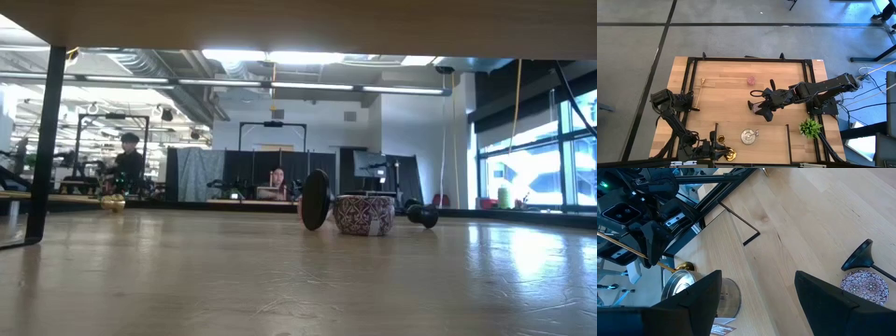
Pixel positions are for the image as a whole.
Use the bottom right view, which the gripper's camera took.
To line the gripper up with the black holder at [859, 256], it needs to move seven inches to the right.
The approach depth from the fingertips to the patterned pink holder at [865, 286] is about four inches.
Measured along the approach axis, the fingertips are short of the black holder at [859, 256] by five inches.
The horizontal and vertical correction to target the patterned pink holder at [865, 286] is seven inches to the right and three inches down.
